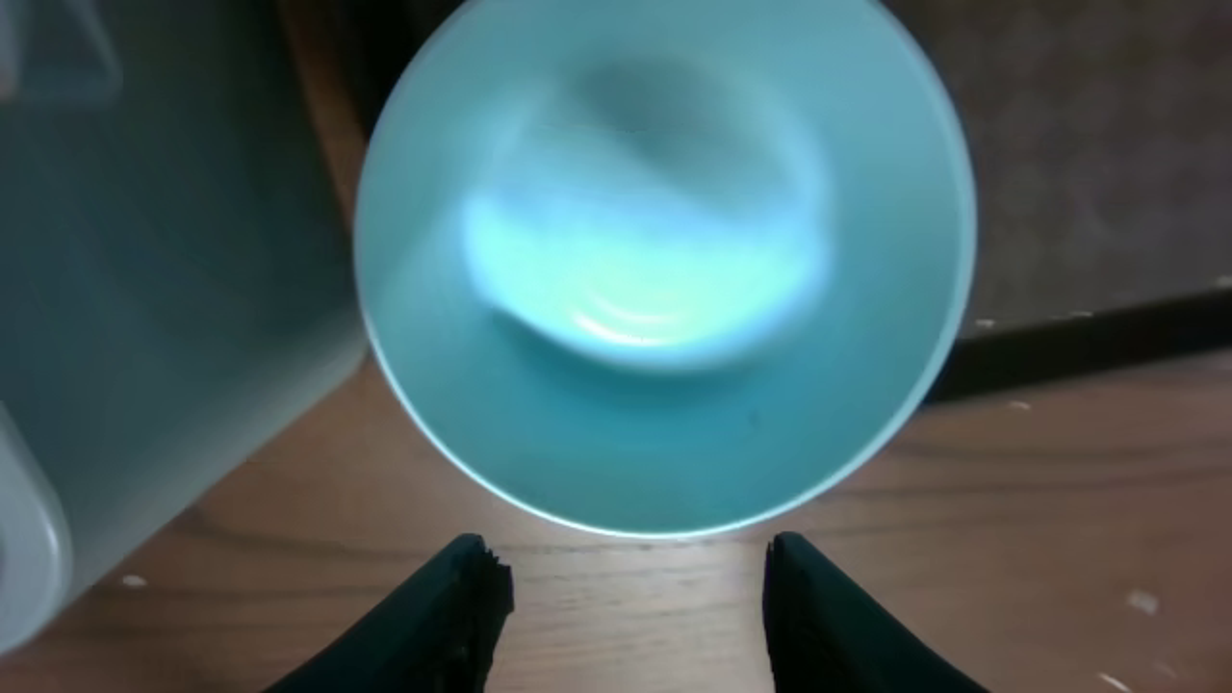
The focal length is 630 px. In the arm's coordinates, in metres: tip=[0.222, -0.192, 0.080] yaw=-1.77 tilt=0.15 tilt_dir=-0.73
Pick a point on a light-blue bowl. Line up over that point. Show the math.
Light-blue bowl: at (668, 443)
Going straight down, the gripper lands at: (595, 373)
Error right in the picture ≈ 0.019 m
Error up in the picture ≈ -0.015 m
Picture right, in the arm's axes = (cos(yaw), sin(yaw)) = (cos(-1.77), sin(-1.77)) = (-0.198, -0.980)
Picture up, in the arm's axes = (-sin(yaw), cos(yaw)) = (0.980, -0.198)
Move = error right × picture right + error up × picture up = 0.019 × (-0.198, -0.980) + (-0.015) × (0.980, -0.198) = (-0.018, -0.016) m
New position = tip + move = (0.222, -0.192) + (-0.018, -0.016) = (0.204, -0.208) m
Distance to move = √((-0.018)² + (-0.016)²) = 0.024 m
Lined up already (within 0.02 m)? 0.024 ≥ 0.02, so no
